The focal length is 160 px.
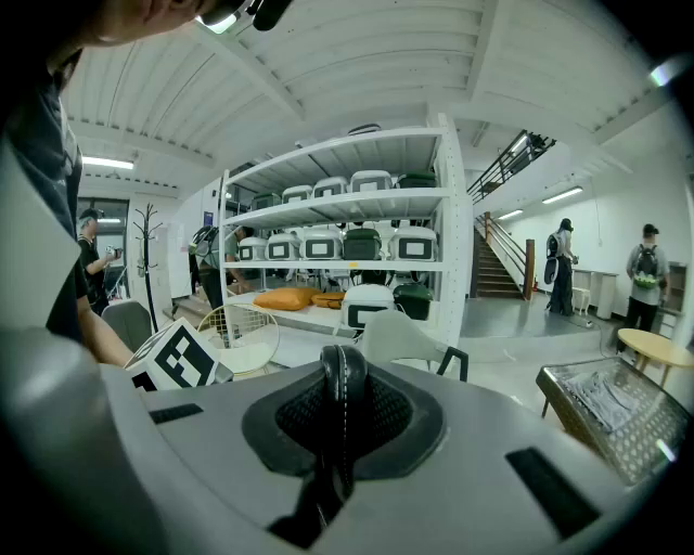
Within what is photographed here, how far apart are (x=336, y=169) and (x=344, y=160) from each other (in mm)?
157

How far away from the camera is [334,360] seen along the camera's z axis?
0.092 meters

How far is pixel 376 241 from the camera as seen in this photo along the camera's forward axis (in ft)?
4.120

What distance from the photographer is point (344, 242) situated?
4.263 ft

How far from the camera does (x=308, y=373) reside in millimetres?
80

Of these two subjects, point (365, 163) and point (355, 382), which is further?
point (365, 163)

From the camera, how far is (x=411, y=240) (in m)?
1.112

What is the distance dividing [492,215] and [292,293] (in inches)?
248.46

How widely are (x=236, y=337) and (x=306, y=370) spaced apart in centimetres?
207.2

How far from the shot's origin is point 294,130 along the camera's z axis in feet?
5.491

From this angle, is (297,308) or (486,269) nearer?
(297,308)

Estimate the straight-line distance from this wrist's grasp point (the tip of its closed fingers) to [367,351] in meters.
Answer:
0.657

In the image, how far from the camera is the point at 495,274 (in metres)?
3.382

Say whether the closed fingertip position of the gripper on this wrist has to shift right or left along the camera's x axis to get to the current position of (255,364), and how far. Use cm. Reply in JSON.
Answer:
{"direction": "left", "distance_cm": 54.2}

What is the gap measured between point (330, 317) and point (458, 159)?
5.394ft

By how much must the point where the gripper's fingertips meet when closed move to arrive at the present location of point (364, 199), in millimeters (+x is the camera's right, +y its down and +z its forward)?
(108, -530, 850)

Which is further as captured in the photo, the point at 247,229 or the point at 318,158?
the point at 247,229

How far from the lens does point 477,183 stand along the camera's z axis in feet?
14.296

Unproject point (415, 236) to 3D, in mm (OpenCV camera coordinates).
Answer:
(478, -286, 1099)

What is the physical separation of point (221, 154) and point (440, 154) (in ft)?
10.511

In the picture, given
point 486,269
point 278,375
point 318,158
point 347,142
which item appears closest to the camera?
point 278,375

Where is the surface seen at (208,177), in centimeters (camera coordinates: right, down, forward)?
(-288.2, -205.9, 244.3)

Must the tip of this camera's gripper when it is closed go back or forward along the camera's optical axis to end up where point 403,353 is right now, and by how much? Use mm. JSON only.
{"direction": "forward", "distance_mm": 723}

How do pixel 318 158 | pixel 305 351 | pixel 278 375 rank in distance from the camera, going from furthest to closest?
pixel 305 351 > pixel 318 158 > pixel 278 375

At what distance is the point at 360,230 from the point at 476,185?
6098 mm

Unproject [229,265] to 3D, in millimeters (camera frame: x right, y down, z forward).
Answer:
(-1155, -116, 1381)

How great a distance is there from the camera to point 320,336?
5.987 ft
